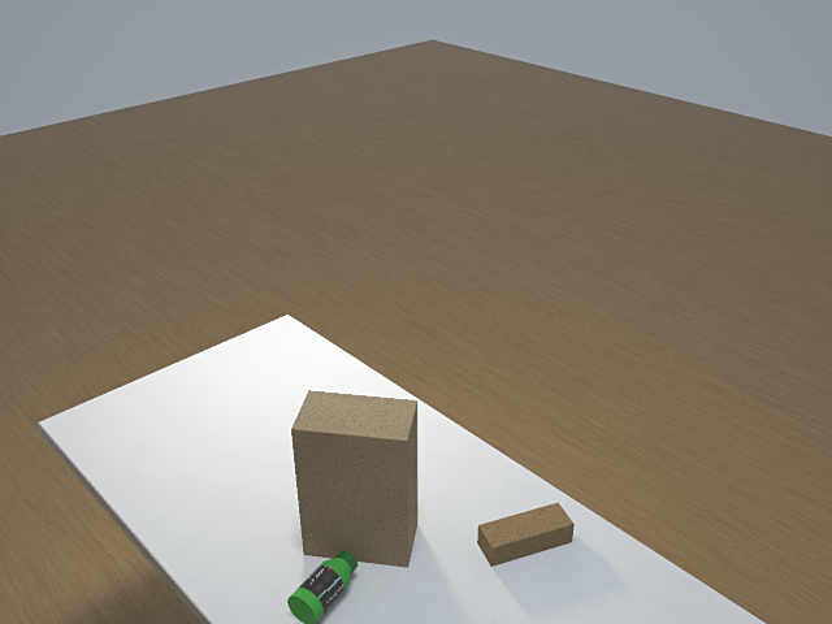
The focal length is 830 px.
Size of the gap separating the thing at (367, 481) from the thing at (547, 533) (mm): 87
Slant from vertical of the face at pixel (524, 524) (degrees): 90
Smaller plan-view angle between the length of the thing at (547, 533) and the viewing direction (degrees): 69
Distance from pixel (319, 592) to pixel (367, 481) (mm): 147
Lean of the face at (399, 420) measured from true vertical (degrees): 90
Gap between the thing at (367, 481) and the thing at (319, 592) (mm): 12
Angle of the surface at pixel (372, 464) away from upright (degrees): 0
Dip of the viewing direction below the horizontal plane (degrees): 31
